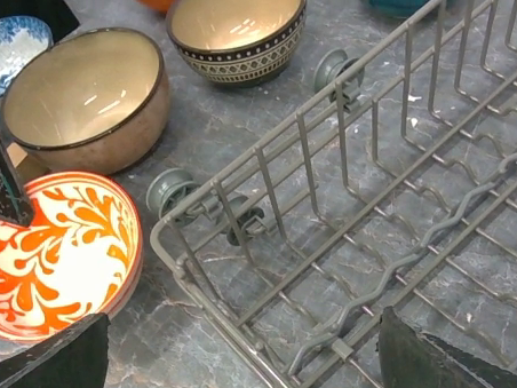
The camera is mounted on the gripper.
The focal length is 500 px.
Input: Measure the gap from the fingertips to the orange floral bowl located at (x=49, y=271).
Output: 23.1 centimetres
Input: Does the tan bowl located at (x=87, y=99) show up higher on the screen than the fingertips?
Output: yes
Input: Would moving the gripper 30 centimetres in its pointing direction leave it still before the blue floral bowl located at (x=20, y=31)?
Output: yes
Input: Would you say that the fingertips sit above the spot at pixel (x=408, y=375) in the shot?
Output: yes
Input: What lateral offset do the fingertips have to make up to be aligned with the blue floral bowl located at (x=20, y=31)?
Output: left 21.3 centimetres
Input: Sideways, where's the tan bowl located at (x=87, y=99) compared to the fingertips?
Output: left 13.4 centimetres
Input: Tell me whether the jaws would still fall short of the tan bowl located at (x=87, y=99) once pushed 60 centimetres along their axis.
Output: no
